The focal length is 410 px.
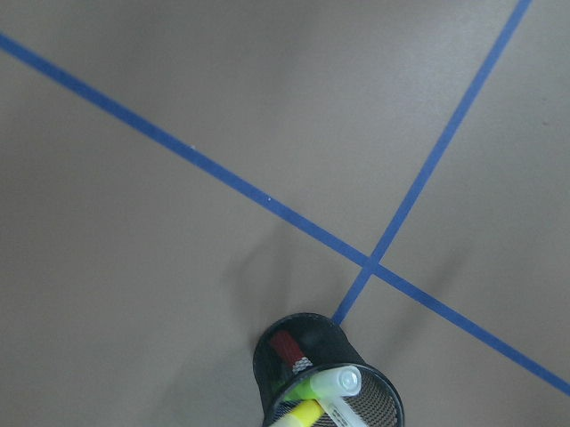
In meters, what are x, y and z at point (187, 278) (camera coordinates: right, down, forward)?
(-0.076, 0.049, 0.320)

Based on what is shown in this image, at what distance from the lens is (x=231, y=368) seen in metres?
0.334

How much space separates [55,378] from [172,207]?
0.156m

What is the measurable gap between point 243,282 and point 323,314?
0.239 ft

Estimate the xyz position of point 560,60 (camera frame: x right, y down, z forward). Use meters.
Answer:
(0.239, -0.134, 0.356)

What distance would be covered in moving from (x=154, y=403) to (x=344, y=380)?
178mm

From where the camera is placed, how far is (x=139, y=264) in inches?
12.31

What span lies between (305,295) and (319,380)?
0.342ft

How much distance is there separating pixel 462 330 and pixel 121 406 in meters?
0.294

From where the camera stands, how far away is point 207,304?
0.325 m

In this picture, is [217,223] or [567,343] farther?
[567,343]

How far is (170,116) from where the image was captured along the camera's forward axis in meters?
0.305

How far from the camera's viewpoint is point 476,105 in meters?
0.347

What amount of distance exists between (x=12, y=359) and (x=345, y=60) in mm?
338

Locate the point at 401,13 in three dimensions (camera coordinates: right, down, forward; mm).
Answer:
(92, -160, 327)

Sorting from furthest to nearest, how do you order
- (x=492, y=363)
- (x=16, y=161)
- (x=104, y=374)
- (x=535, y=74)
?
1. (x=492, y=363)
2. (x=535, y=74)
3. (x=104, y=374)
4. (x=16, y=161)

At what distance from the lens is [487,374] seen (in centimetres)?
37.9

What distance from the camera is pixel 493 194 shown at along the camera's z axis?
0.359 metres

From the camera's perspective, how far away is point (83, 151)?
0.974 feet

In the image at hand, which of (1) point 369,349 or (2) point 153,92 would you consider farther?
(1) point 369,349

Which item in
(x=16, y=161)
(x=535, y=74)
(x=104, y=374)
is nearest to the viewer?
(x=16, y=161)

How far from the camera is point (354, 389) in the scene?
8.84 inches

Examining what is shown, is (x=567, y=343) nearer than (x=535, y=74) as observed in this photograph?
No
